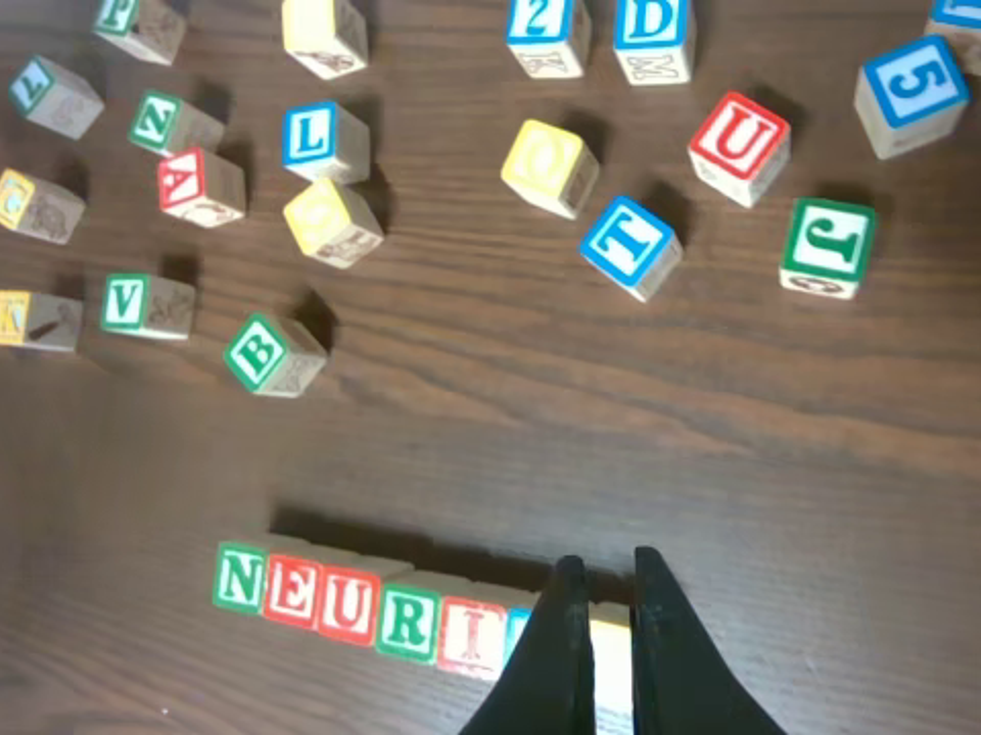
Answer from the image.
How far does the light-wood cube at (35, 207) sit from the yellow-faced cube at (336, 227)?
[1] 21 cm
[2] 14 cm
1
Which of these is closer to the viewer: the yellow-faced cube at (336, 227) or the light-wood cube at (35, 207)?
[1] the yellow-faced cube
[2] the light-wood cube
1
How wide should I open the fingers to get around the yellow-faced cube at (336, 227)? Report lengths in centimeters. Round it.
4 cm
